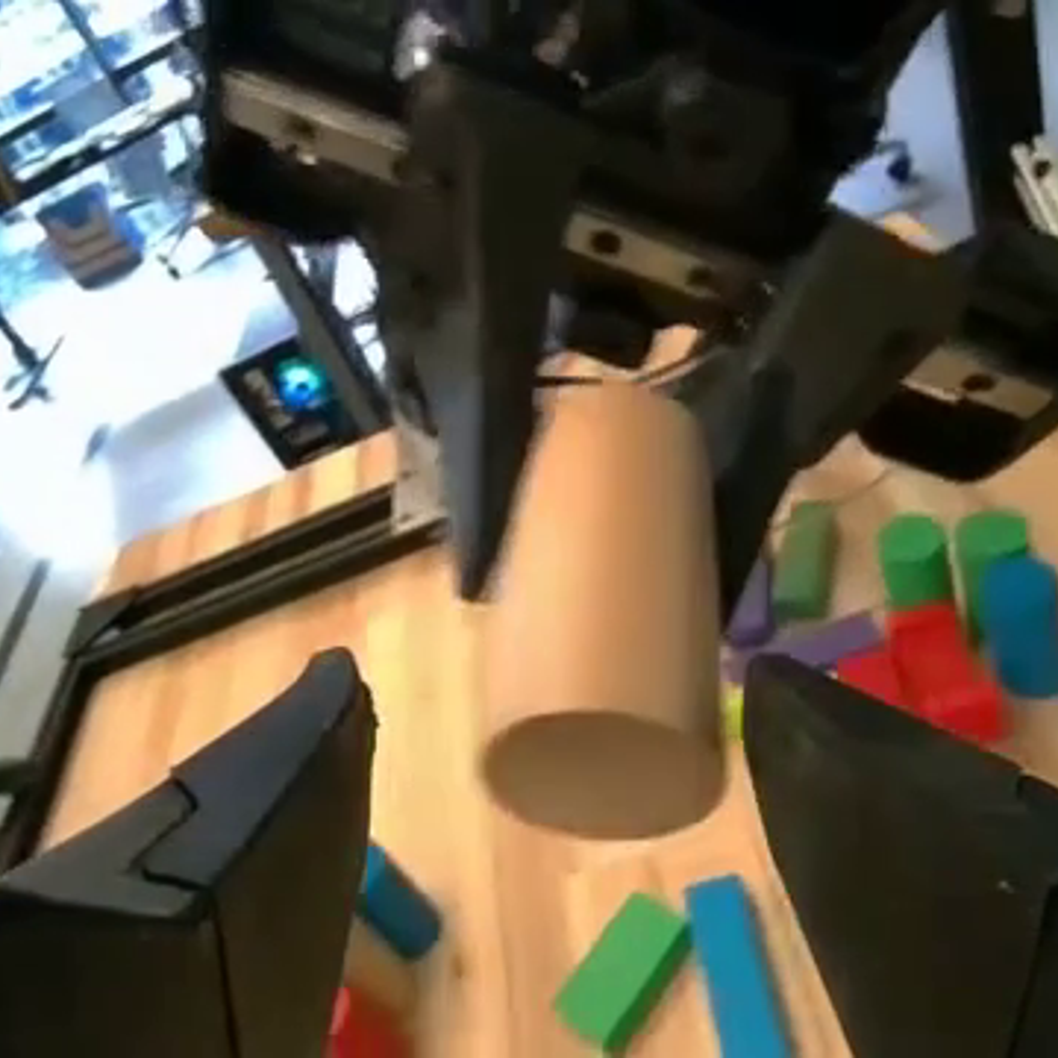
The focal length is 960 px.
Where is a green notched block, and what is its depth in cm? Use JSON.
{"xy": [615, 985], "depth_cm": 38.5}
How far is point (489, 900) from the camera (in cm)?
45.8
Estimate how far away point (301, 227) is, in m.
0.209
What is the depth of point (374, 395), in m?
2.172
